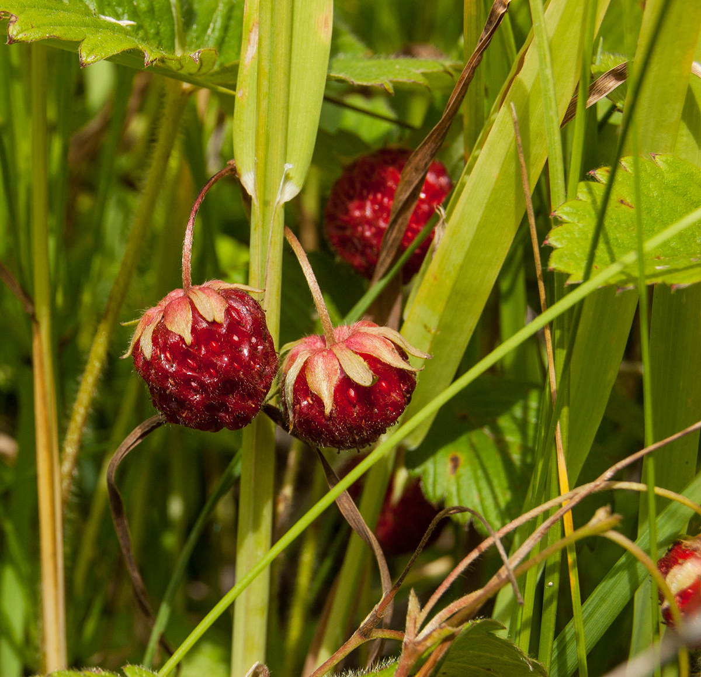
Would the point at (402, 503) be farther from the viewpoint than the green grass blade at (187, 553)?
Yep

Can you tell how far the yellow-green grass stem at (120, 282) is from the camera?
4.4in

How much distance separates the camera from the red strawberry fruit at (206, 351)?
3.4in

